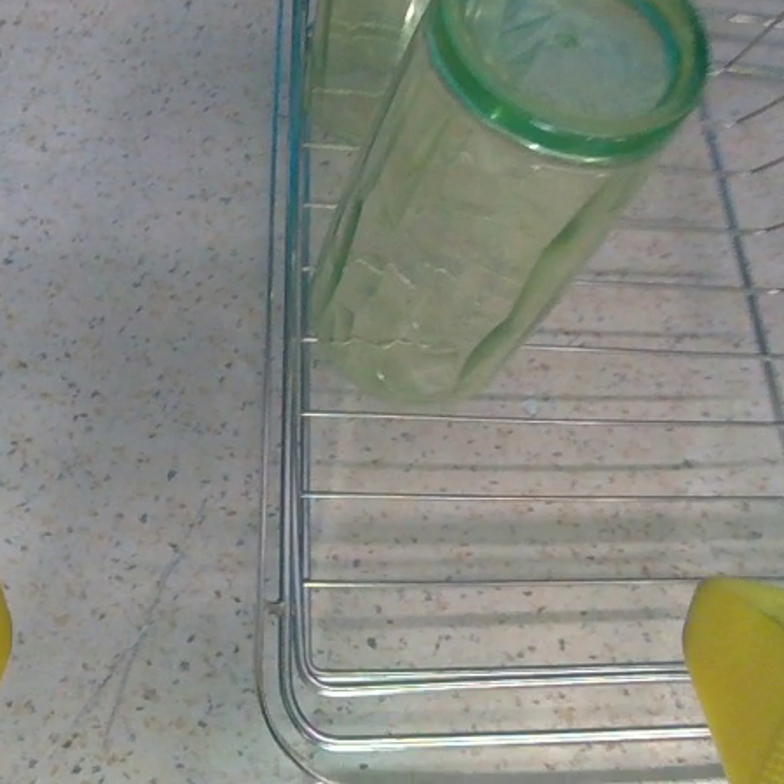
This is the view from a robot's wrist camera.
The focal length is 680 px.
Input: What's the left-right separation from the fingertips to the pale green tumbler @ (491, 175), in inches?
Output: Maybe 1.2 in to the right.
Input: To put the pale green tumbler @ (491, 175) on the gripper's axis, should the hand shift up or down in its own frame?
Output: The gripper should go up.
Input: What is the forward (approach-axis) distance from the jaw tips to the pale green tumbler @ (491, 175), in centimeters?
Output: 8.1 cm.
